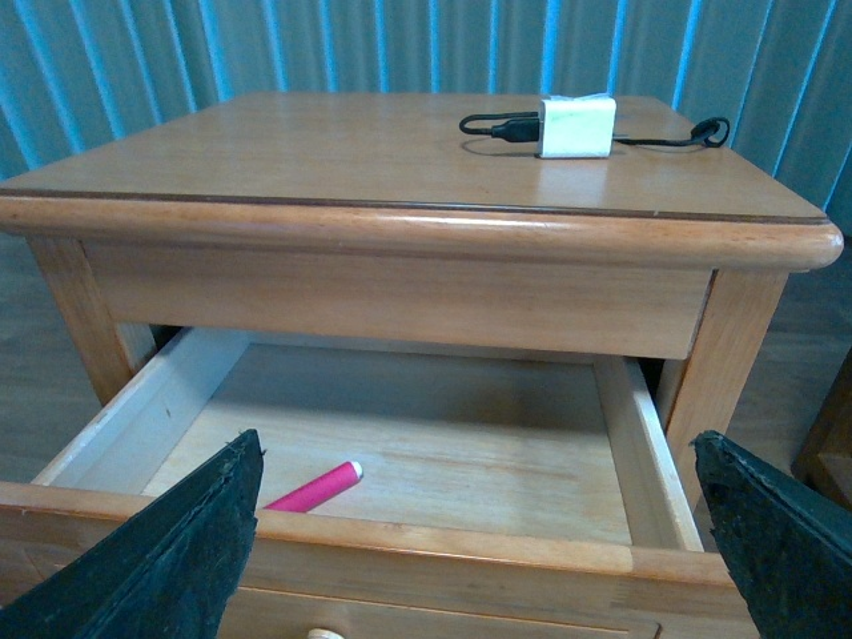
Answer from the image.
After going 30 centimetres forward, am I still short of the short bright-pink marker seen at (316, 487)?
Nope
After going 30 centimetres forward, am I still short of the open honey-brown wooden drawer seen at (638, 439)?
Nope
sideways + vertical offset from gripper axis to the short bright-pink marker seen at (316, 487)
Left by 0.087 metres and down by 0.217 metres
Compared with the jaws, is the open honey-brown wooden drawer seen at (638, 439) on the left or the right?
Right
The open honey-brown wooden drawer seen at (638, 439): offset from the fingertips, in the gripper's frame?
Right by 0.128 metres, down by 0.164 metres and forward by 0.183 metres
